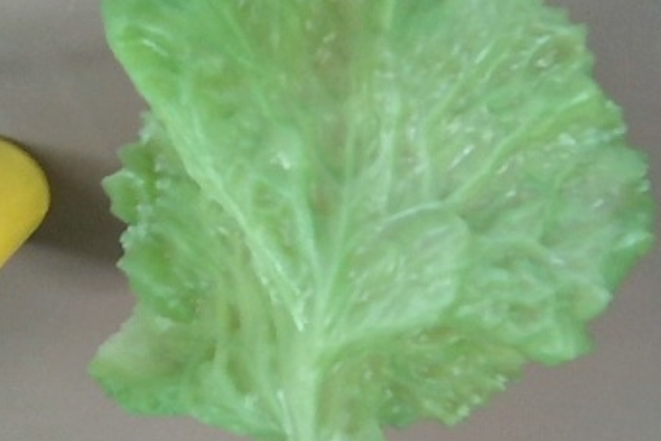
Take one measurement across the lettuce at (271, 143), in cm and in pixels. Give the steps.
Actual size ≈ 12.2 cm
Endpoints: (103, 0), (527, 361)
Size in the image = √((527 − 103)² + (361 − 0)²) = 557 px
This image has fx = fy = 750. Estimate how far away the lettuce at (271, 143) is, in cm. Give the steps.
Distance from the camera = focal length × actual size / size in the image = 750 × 12.2 / 557 = 16.4 cm
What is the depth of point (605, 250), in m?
0.165
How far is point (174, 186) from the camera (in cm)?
15.7
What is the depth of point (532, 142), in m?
0.160
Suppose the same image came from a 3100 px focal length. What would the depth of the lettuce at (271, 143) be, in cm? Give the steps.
Distance from the camera = focal length × actual size / size in the image = 3100 × 12.2 / 557 = 67.9 cm
